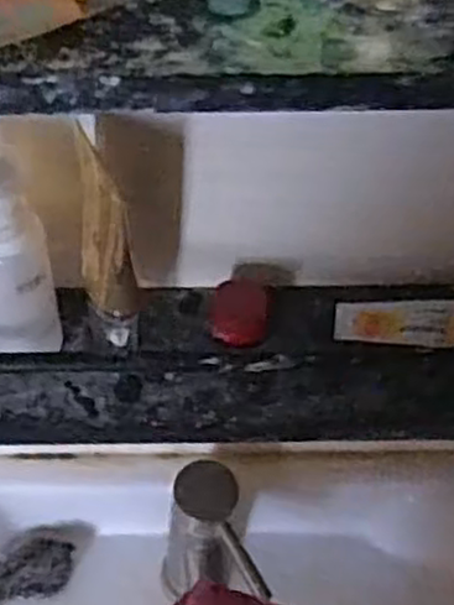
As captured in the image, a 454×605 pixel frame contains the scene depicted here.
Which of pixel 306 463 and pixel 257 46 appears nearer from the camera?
pixel 257 46

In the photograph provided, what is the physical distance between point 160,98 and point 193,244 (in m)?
0.222

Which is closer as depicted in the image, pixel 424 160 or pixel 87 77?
pixel 87 77

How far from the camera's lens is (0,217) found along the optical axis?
0.412 meters

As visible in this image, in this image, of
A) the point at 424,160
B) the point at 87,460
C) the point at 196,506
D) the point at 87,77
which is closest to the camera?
the point at 87,77

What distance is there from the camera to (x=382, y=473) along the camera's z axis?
2.517ft

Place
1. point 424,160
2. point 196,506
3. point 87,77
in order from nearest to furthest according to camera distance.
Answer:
point 87,77, point 424,160, point 196,506

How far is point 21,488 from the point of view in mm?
736

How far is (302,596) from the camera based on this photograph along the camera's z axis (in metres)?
0.779

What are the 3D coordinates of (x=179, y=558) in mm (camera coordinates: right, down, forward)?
(-35, 191, 661)

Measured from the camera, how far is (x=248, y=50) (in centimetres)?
30.7

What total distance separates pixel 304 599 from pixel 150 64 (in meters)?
0.593

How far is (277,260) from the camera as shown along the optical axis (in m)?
0.535

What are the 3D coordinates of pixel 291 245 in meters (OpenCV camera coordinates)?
(0.037, -0.033, 0.532)

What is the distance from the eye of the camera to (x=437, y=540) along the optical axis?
2.485 ft

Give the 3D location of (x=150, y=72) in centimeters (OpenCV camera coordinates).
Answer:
(-2.6, -7.6, 29.9)

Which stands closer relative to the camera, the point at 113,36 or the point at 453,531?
the point at 113,36

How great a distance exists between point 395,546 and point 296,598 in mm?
97

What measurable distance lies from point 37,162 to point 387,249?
0.209m

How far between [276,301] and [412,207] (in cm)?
9.4

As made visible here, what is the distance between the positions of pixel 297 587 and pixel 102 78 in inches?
23.20

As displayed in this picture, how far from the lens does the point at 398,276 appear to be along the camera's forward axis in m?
0.531

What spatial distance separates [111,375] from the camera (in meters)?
0.499
